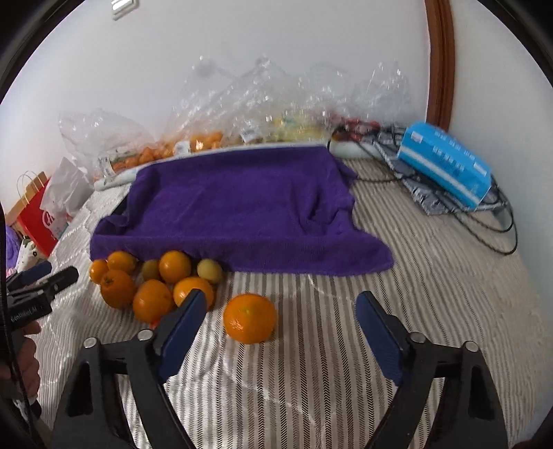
how far away is pixel (187,379) from the camera in this shot
In meters, please. A rough figure will do. Digits only.

0.13

Estimate the true distance between pixel (353,177) and pixel (276,199). In meters, please. A rough figure will do. Digits only.

0.12

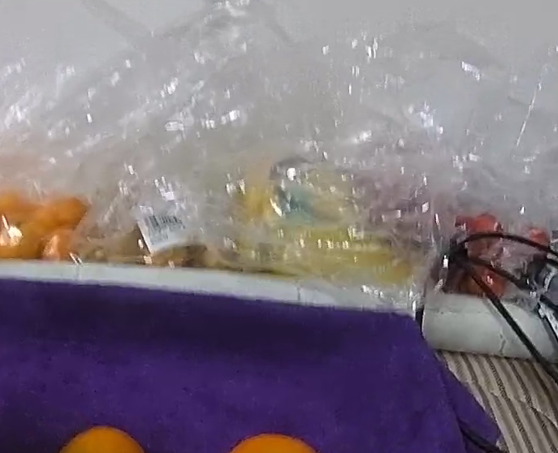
how far away is pixel (279,31) from the camera in this shot
In meters, please. A rough figure will do. Digits only.

0.37

Estimate the true distance between pixel (281,427) and pixel (439,126). In meters, please. A rough figure will do. Digits only.

0.21

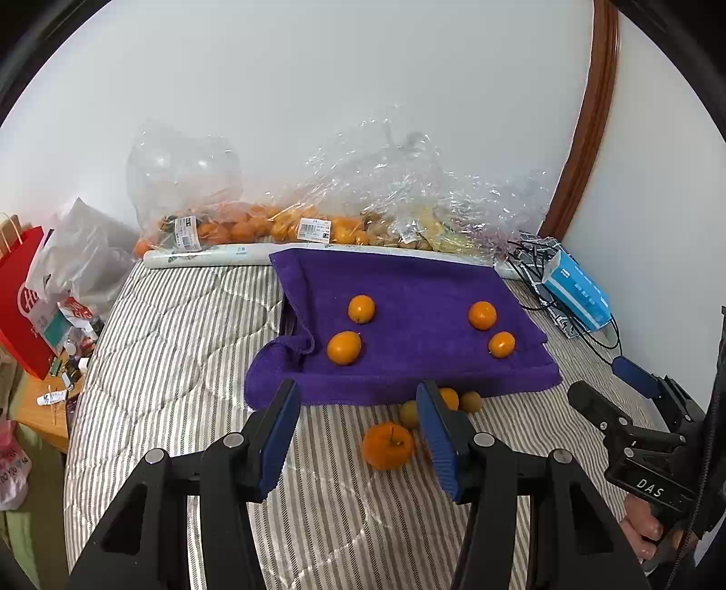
how far away is pixel (371,296) from the camera in this shot
In meters, please. A rough figure will do. Digits only.

0.38

Estimate the true distance between pixel (481,272) and pixel (371,296). In meters, please. A rough figure will do. Digits only.

0.20

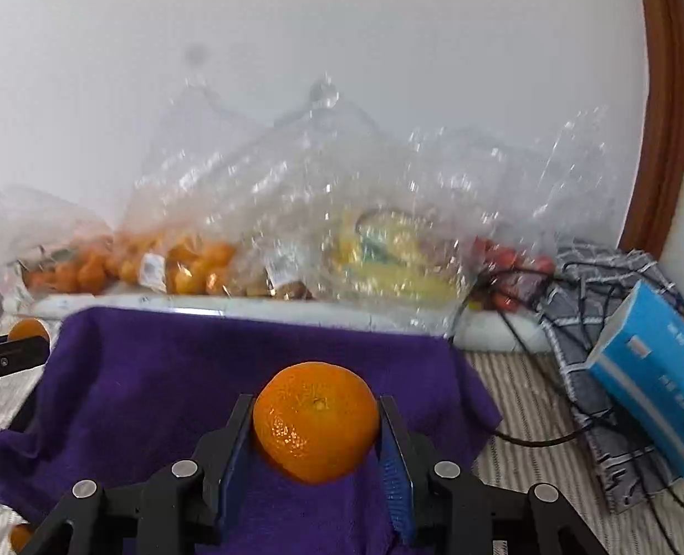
how far away is pixel (203,416) from the camera in this shot
In meters, please. A rough figure will do. Digits only.

0.22

Estimate the true distance between pixel (128,262) and pixel (33,400). In meters, please. A rough figure will do. Digits only.

0.22

